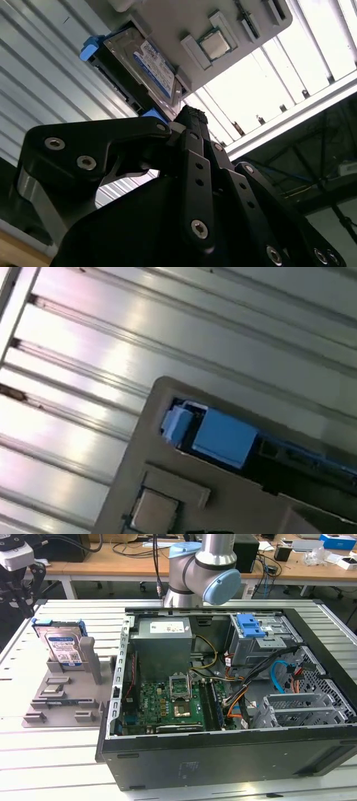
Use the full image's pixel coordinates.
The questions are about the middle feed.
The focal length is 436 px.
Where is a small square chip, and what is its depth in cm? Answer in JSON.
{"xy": [150, 512], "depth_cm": 34.6}
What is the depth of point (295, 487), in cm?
21.2
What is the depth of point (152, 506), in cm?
34.7
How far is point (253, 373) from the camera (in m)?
0.371
